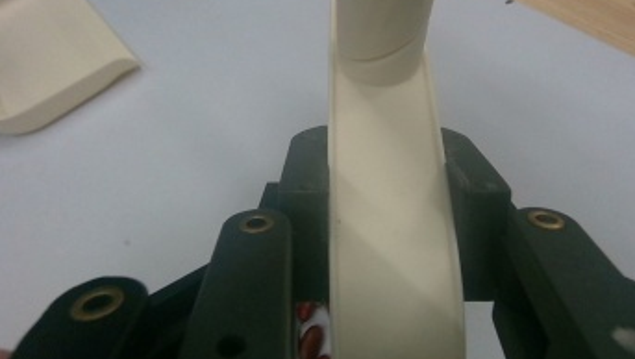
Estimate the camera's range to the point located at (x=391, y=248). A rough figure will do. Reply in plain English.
Along the camera's viewing axis, the point located at (x=391, y=248) is 8 centimeters out.
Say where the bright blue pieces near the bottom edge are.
The small pieces at the bottom edge are dark red, not bright blue, and they show between the gripper's left finger and the held object.
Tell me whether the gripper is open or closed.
The gripper is closed on an object, which keeps its fingers apart.
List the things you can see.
A cream object with a rounded handle held by a dark gripper, another cream object, some small dark red pieces and a wood-coloured surface are in view on a white background.
